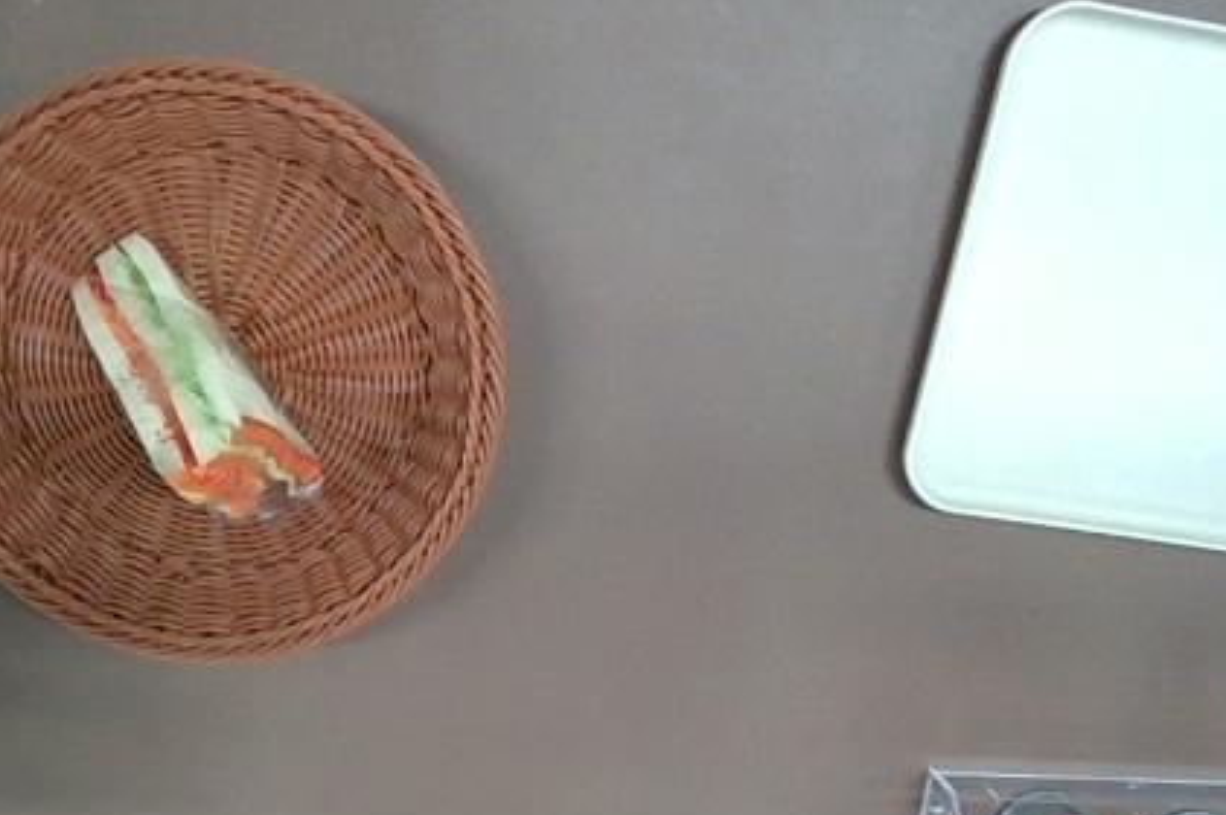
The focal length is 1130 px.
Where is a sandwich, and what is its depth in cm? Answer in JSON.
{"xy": [196, 376], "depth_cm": 50.0}
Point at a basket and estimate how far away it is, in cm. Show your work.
Pixel: (377, 196)
Edges: (198, 62), (198, 656)
Apparent span = 656 - 62 = 594 px
Real span ~ 29.0 cm
Depth = focal length * real span / apparent span = 1130 * 29.0 / 594 = 55.2 cm
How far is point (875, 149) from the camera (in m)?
0.578
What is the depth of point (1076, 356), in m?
0.605
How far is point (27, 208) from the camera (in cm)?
55.8
